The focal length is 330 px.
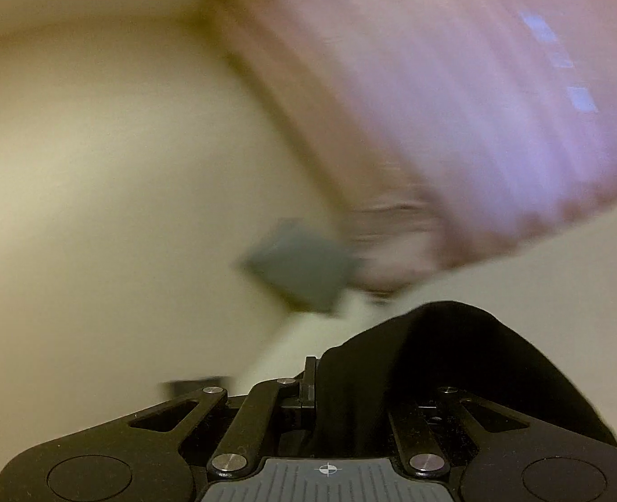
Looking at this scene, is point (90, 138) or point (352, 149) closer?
point (90, 138)

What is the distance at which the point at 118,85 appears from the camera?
1.245 m

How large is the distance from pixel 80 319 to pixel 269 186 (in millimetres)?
1080

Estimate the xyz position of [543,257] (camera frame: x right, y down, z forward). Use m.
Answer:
(0.634, 0.001, 0.771)

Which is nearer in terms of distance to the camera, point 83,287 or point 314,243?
point 83,287

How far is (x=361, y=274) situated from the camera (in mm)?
1448

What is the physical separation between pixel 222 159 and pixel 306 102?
51.7cm

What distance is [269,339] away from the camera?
4.112ft

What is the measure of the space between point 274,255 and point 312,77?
3.002ft

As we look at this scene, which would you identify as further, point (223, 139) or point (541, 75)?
point (223, 139)

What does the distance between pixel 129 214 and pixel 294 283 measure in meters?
0.682

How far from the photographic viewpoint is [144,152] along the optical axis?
4.069 ft

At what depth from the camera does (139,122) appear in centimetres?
126.8

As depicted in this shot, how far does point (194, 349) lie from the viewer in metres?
1.047

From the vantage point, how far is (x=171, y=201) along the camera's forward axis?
124.5 cm

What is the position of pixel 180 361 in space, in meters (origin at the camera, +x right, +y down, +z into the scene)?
(-0.411, 0.339, 0.993)

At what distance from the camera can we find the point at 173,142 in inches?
53.24

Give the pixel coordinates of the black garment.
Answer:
(441, 356)
